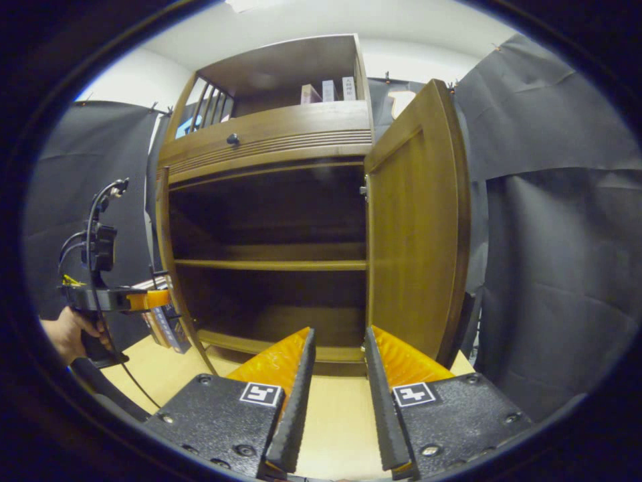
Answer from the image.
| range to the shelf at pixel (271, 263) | 433 millimetres |
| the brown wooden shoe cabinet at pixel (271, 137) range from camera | 375 millimetres |
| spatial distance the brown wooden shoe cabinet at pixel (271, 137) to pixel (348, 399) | 715 millimetres |
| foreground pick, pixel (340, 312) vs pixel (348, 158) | Pixel (348, 158) |
